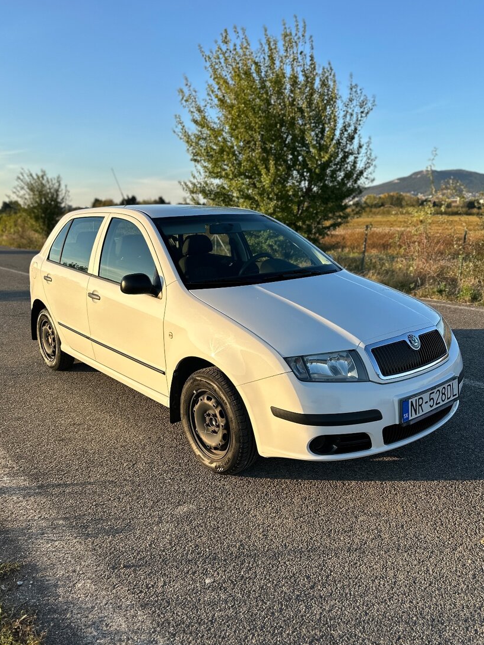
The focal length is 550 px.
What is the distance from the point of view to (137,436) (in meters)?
4.09

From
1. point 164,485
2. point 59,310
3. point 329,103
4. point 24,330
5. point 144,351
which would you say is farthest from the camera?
point 329,103

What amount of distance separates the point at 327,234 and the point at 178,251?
10.6 m

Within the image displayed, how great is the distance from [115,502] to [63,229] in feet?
10.6

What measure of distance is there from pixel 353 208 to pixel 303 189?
1.57m

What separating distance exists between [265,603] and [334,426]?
102cm

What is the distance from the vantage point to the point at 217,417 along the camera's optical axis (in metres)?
3.42

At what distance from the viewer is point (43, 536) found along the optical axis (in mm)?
2885

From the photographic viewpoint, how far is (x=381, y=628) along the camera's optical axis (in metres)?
2.21

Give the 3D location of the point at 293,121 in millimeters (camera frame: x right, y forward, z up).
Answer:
(1192, 12796, 4703)

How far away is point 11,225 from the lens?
34.9 meters

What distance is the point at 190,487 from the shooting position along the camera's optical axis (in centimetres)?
336

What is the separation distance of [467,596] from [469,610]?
9 centimetres

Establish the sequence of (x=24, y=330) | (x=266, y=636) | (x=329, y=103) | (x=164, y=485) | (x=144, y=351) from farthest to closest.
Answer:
1. (x=329, y=103)
2. (x=24, y=330)
3. (x=144, y=351)
4. (x=164, y=485)
5. (x=266, y=636)

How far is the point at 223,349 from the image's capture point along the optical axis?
326 centimetres

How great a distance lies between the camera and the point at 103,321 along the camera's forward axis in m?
4.45

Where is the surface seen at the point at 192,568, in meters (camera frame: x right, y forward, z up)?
(-0.24, 2.61, -1.18)

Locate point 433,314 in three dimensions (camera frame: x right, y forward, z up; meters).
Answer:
(1.34, 3.85, 0.06)

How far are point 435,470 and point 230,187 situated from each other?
35.2 ft

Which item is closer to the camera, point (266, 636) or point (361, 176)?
point (266, 636)

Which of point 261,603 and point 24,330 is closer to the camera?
point 261,603

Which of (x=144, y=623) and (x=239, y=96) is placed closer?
(x=144, y=623)

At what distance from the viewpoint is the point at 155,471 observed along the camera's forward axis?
11.7 feet
